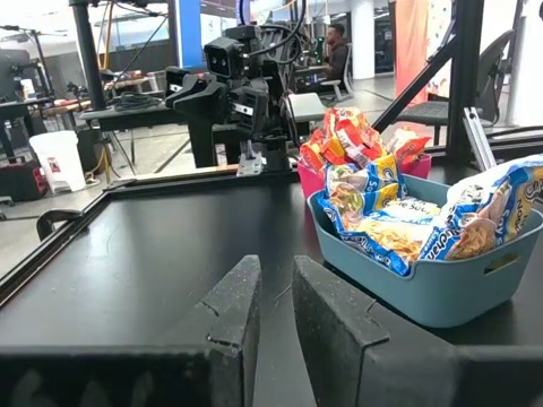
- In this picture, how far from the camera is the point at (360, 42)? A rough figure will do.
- 488 cm
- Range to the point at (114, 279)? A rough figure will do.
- 46 cm
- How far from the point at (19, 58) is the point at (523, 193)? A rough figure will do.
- 495 cm
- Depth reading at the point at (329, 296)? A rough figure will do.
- 8 cm
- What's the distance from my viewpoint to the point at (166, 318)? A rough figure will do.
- 37 cm
